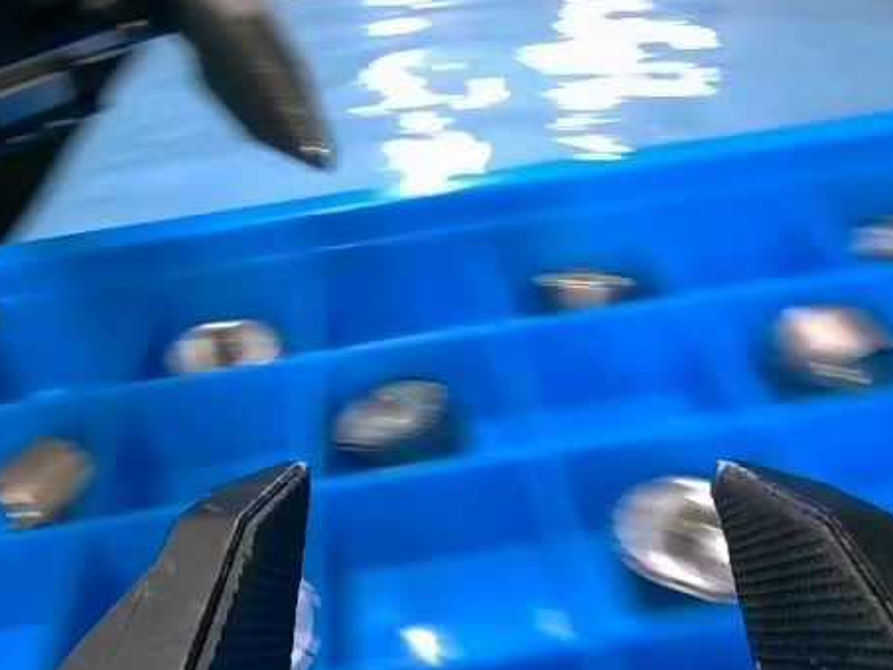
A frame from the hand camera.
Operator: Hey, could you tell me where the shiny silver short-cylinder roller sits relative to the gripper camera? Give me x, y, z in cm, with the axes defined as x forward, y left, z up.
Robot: (18.3, 9.1, -2.0)
